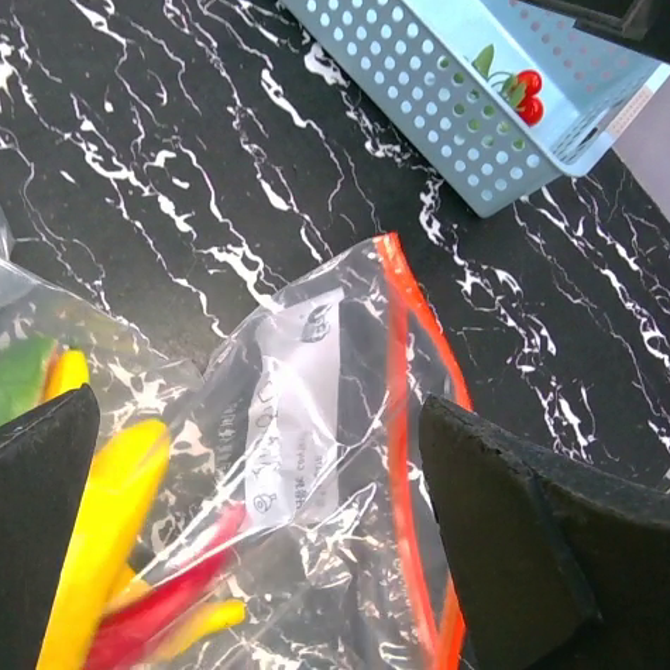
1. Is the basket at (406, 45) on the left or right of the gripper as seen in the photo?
right
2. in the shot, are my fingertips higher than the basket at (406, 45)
no
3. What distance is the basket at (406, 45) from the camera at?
37.1 cm
